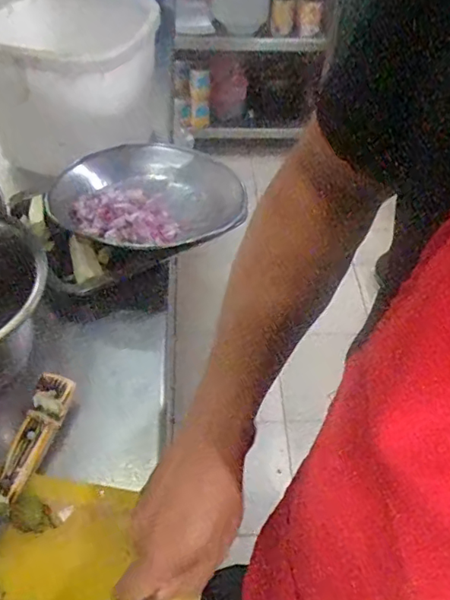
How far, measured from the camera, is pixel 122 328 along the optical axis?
0.575m

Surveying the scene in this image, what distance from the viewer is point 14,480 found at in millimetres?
422

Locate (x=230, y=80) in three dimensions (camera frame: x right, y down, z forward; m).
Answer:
(0.019, -0.766, 1.957)

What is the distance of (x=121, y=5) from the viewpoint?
833 millimetres

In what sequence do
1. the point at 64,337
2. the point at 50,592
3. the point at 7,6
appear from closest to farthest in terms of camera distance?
the point at 50,592
the point at 64,337
the point at 7,6

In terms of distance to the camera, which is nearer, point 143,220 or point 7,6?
point 143,220

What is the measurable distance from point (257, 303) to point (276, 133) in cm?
163.6

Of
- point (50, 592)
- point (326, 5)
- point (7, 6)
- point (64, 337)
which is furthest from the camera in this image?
point (326, 5)

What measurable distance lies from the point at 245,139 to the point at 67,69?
133.0 centimetres

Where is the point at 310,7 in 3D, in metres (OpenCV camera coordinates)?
(0.263, -0.897, 1.741)

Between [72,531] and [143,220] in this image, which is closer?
[72,531]

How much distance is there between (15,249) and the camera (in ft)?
1.672

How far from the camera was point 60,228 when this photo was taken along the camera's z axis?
1.884ft

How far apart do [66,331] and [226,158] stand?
1.373 m

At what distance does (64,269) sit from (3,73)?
23.9 centimetres

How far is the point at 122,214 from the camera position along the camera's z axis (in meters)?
0.600

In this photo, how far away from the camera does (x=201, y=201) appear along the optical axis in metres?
0.656

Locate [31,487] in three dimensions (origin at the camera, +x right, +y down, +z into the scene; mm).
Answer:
(-153, 148, 422)

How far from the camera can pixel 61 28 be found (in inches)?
31.10

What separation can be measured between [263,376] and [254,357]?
0.016m

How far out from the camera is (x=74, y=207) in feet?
2.010

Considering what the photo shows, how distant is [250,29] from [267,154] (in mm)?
383

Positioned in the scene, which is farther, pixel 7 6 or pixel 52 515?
pixel 7 6
